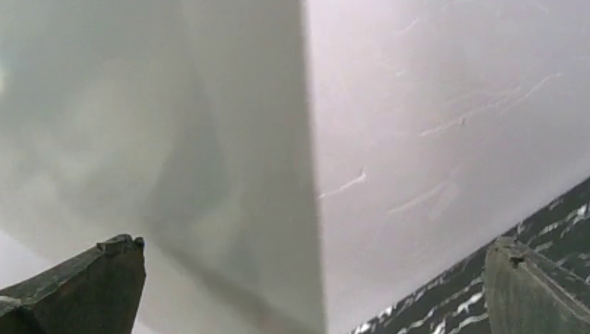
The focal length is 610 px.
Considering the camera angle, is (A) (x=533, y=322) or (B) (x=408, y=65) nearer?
(A) (x=533, y=322)

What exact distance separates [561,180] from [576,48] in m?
0.143

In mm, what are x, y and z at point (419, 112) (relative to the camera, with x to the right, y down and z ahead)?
(133, -57, 640)

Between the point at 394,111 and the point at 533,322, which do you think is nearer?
the point at 533,322

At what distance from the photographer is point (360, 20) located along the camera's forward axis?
615 mm

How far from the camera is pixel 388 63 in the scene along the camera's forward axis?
0.627m

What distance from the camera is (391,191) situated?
2.178 ft

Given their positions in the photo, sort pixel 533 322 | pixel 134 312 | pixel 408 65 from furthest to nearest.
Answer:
pixel 408 65 > pixel 134 312 > pixel 533 322

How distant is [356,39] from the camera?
621 millimetres

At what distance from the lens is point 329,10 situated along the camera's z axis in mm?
613

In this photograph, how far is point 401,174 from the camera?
65.8 centimetres

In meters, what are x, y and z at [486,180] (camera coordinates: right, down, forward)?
(0.213, 0.015, 0.659)

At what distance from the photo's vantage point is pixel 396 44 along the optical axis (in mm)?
621

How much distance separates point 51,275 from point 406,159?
1.847ft

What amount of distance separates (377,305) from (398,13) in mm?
328

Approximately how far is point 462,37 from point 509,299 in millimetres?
536

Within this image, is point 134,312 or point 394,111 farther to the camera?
point 394,111

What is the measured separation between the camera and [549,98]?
24.95 inches

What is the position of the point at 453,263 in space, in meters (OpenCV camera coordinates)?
(0.181, 0.110, 0.682)

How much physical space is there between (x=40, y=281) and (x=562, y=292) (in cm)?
9.2

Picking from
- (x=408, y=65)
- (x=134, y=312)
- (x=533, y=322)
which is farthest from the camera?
(x=408, y=65)

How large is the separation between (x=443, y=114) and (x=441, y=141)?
2.9 centimetres

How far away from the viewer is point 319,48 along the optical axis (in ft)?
2.047
